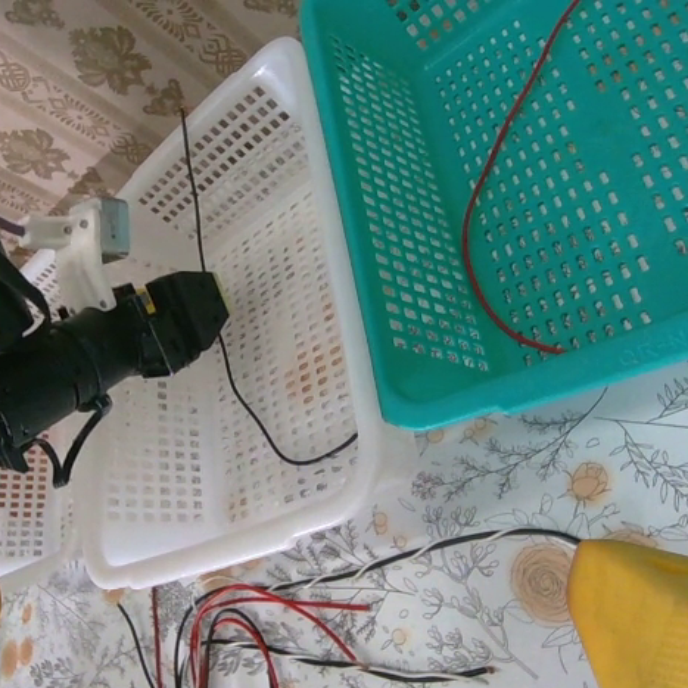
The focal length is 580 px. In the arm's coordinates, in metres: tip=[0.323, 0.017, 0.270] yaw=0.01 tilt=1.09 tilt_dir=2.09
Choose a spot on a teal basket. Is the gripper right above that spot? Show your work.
Teal basket: at (607, 234)
Going straight down, the gripper lands at: (662, 600)
Gap right in the image ≈ 0.026 m, after correcting for the viewing angle (in raw pixels, the point is left of the landing spot)
Gap up in the image ≈ 0.188 m
Image right, in the arm's axes = (cos(yaw), sin(yaw)) = (cos(0.01), sin(0.01)) = (1.000, 0.010)
Image up, in the arm's axes = (-sin(yaw), cos(yaw)) = (-0.010, 1.000)
Move = gap right * image right + gap up * image up = 0.026 * (1.000, 0.010) + 0.188 * (-0.010, 1.000) = (0.024, 0.188) m
Target = tip + move = (0.323, 0.017) + (0.024, 0.188) = (0.347, 0.205) m
Length of the move = sqrt(0.024^2 + 0.188^2) = 0.190 m
Lined up (within 0.02 m)? 0.190 >= 0.02, so no
